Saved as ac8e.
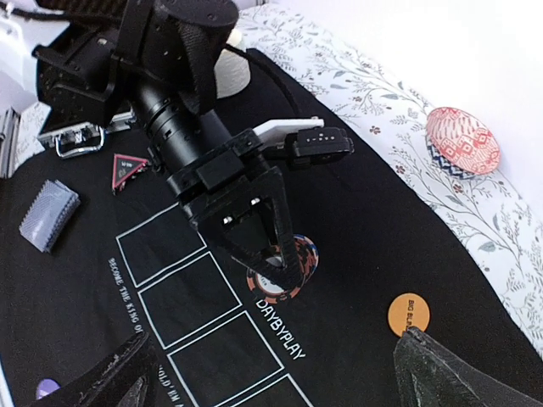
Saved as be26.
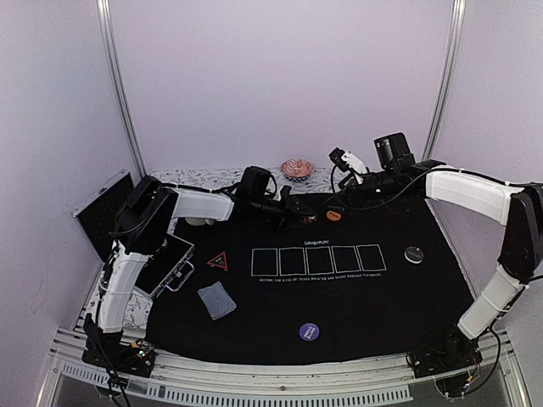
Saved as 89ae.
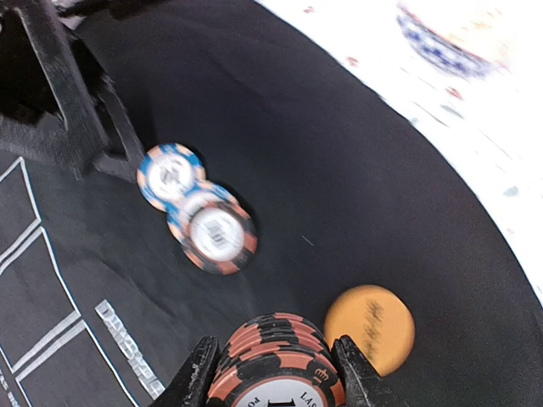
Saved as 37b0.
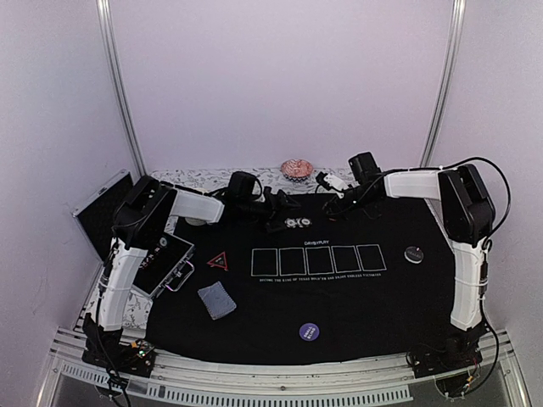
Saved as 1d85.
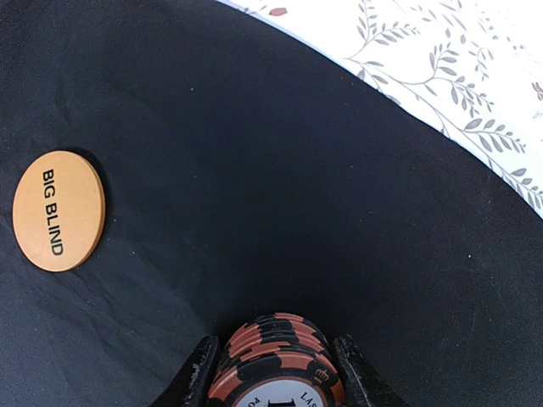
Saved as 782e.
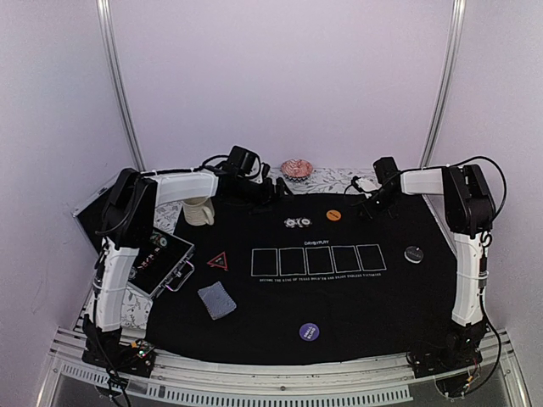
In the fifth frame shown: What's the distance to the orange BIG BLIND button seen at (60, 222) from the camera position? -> Looks like 9.1 cm.
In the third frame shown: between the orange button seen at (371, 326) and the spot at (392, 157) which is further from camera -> That's the spot at (392, 157).
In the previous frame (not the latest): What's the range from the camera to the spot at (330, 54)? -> That's 11.0 cm.
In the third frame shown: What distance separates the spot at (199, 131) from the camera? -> 18.0 cm or so.
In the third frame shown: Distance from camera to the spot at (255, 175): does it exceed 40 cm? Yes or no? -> No.
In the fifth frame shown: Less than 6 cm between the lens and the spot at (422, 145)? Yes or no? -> No.
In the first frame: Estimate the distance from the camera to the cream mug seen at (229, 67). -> 39.3 cm, roughly.
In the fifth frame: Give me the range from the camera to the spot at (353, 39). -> Estimated at 11.2 cm.
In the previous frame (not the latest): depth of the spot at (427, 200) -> Estimated at 10.5 cm.
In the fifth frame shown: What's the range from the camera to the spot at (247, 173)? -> 10.0 cm or so.
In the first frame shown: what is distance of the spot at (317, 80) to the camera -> 45.4 cm or so.
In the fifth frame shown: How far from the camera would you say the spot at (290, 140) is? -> Depth: 10.3 cm.
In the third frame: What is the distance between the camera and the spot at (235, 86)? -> Maybe 19.0 cm.
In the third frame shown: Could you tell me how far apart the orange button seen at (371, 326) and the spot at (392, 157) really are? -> Looks like 10.3 cm.
